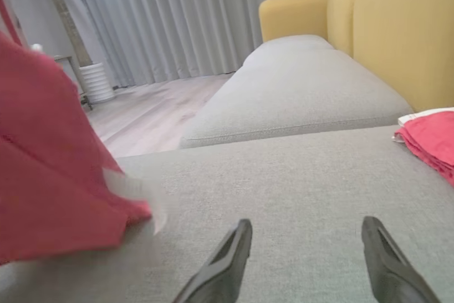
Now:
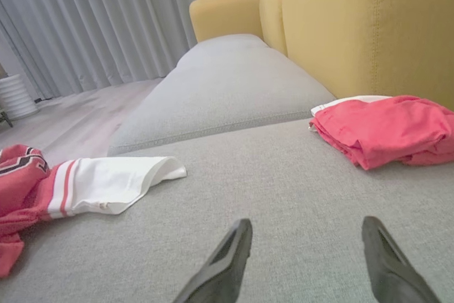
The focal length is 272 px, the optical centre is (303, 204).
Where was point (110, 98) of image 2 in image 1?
[178, 90]
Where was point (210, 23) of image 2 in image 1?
[277, 23]
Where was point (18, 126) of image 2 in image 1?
[96, 110]
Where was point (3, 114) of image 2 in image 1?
[85, 97]
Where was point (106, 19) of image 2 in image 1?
[182, 16]
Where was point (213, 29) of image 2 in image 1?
[279, 29]
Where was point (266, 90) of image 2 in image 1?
[337, 93]
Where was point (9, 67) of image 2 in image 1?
[94, 55]
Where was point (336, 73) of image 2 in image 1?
[413, 79]
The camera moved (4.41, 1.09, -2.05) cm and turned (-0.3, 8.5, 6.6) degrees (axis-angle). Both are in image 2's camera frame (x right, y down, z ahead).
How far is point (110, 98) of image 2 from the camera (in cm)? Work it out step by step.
Match in image 1: (178, 90)
Lens distortion: small
With the camera's turn undone = (178, 90) rotated by (0.3, -8.5, -6.6) degrees = (111, 97)
Shift in x = 111 − 110 = 1 px, too small to triangulate
Depth ≈ 262.6 cm
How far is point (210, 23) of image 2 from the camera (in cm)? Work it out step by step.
Match in image 1: (277, 23)
Lens distortion: small
With the camera's turn undone = (277, 23) rotated by (0.3, -8.5, -6.6) degrees = (214, 22)
Shift in x = 214 − 210 = 4 px, too small to triangulate
Depth ≈ 237.0 cm
